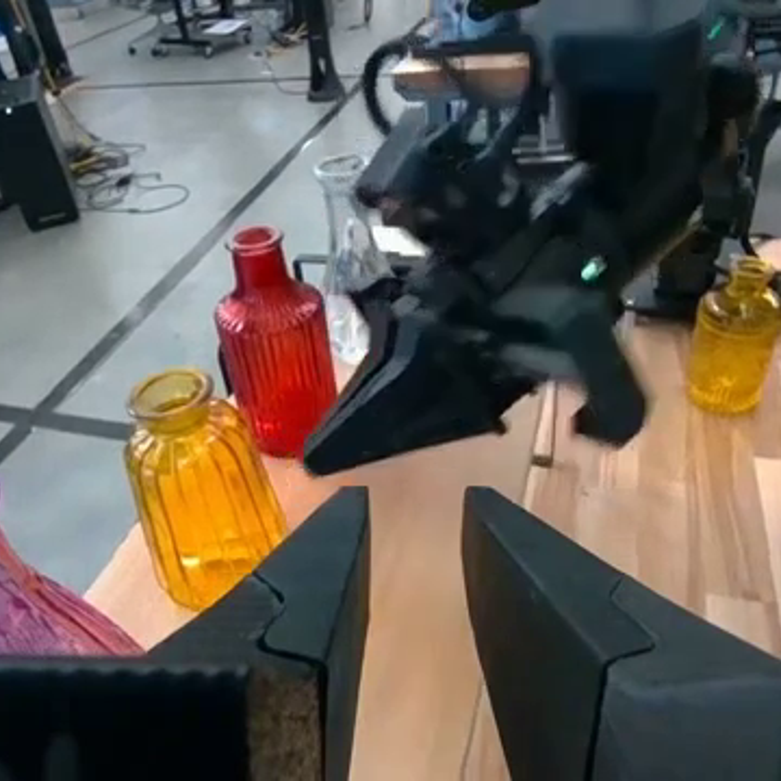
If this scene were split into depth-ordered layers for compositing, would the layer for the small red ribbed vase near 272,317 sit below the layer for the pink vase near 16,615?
yes
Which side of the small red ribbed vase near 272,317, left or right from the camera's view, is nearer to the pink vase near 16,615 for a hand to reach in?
left
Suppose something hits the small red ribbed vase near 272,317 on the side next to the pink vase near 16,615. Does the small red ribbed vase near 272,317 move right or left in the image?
right
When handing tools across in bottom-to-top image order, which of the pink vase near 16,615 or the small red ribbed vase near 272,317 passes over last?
the small red ribbed vase
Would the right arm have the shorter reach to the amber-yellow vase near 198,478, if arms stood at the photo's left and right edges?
no
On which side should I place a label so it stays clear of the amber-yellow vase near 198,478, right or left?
right
